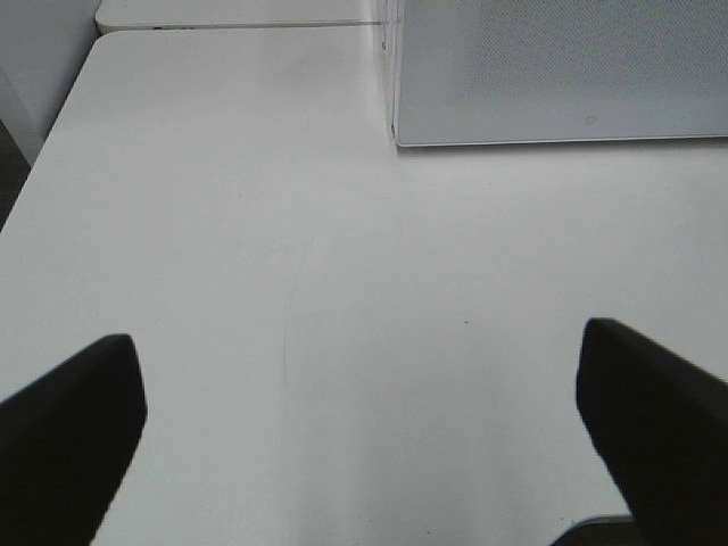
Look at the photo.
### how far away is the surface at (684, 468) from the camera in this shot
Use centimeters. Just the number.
8.9

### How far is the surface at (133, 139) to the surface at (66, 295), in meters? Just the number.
0.188

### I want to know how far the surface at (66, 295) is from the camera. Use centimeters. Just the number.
43.4

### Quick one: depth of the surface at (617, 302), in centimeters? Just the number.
42.2

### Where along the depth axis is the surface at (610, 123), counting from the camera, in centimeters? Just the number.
51.0

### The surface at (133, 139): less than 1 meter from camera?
Yes.

